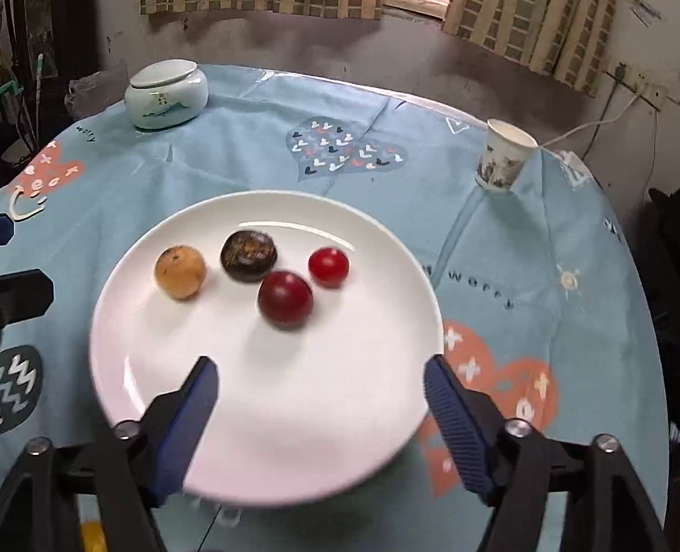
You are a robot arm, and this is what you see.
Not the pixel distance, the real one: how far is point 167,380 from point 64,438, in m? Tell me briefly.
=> Straight-line distance, point 167,380 to point 64,438: 0.102m.
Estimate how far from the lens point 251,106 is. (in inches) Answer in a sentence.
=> The distance from the camera to point 251,106 is 18.9in.
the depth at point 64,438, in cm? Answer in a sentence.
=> Looking through the camera, point 64,438 is about 16.6cm away.
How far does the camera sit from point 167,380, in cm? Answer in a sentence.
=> From the viewpoint of this photo, point 167,380 is 21.0cm away.
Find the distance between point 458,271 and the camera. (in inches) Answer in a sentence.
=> From where the picture was taken, point 458,271 is about 12.3in away.
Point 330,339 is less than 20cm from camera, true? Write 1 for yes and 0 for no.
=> 0
